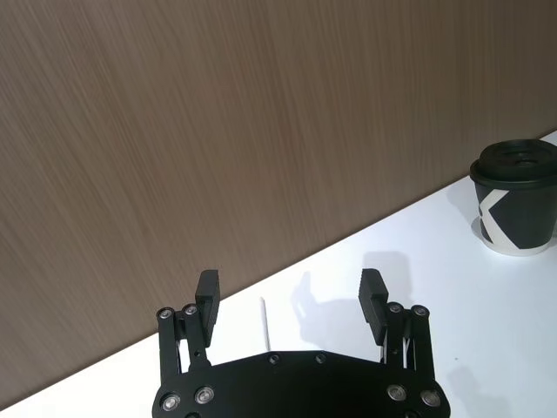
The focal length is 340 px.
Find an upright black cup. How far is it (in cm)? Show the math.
Location: (514, 210)
Opposite edges: (513, 140), (513, 255)
Span in the image = 255 - 140 = 115 px
Real span ~ 12.5 cm
Depth = focal length * real span / span in the image = 340 * 12.5 / 115 = 37.0 cm
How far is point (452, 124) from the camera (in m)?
0.53
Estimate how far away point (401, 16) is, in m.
0.43
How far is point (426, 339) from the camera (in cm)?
14.6
